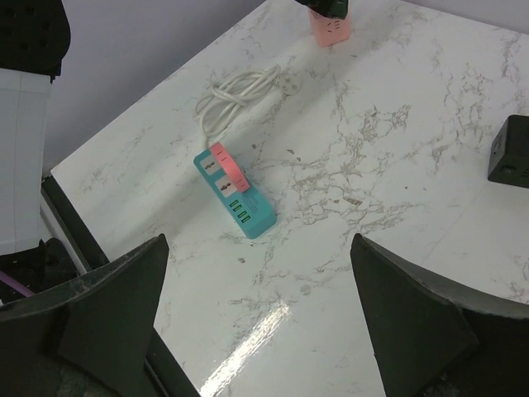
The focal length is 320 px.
**Is a teal power strip visible?**
yes

